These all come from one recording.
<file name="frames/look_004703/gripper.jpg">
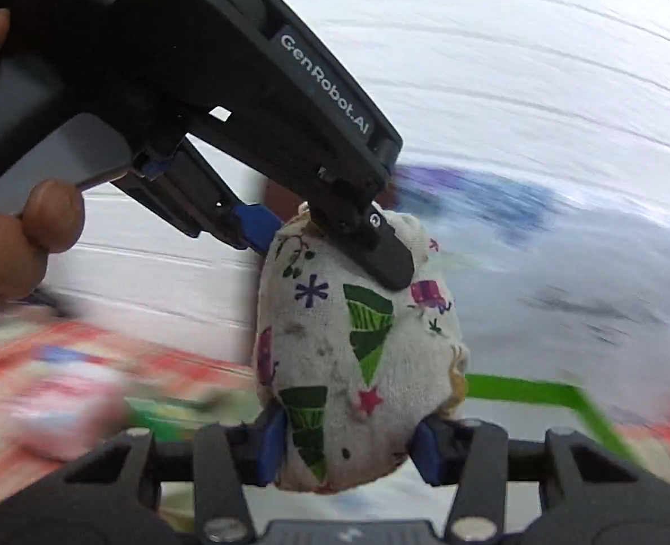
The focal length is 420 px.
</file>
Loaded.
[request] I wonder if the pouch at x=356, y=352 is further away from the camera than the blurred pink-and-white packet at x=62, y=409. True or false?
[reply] false
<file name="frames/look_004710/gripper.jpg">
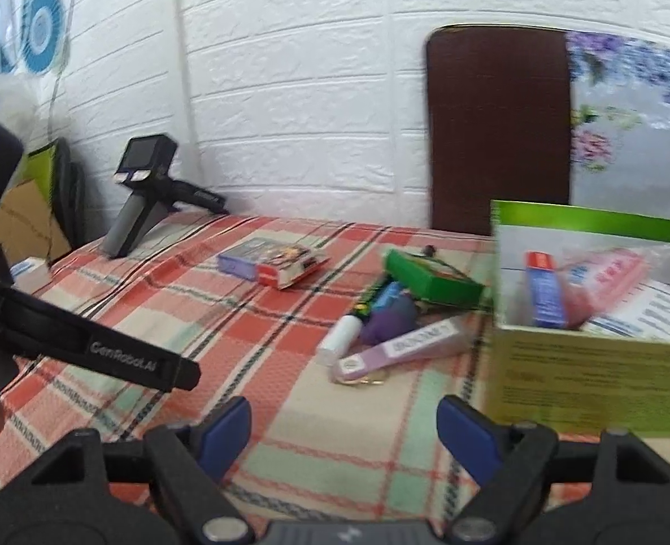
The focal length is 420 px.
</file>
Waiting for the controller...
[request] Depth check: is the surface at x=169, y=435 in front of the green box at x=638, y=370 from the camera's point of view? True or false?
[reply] true
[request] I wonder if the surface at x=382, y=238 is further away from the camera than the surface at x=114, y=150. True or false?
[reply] false
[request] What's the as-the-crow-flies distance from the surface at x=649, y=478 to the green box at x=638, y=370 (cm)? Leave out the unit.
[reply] 13.5
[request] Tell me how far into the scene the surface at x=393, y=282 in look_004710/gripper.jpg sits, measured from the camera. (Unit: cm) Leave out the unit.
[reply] 34.2
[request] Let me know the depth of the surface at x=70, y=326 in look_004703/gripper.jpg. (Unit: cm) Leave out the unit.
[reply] 48.5
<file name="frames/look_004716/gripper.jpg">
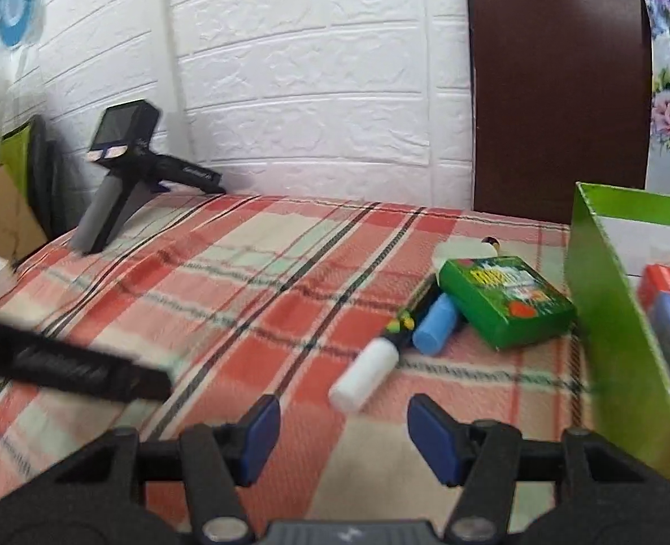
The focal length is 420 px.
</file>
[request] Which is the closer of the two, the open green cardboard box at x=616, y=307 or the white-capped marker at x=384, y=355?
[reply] open green cardboard box
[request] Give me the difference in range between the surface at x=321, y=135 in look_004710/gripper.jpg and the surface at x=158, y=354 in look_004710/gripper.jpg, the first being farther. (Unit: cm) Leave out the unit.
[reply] 37.4
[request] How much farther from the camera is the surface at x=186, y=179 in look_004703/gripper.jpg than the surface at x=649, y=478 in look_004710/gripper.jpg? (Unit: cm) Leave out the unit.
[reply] 9.2
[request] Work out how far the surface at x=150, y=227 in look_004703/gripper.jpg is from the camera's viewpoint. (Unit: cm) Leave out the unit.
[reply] 50.9
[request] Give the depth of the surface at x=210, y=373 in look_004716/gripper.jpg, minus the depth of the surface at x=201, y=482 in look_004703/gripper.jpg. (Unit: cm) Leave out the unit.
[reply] 15.9
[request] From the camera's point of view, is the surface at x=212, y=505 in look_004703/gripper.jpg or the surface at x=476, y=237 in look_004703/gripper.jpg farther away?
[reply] surface at x=476, y=237 in look_004703/gripper.jpg
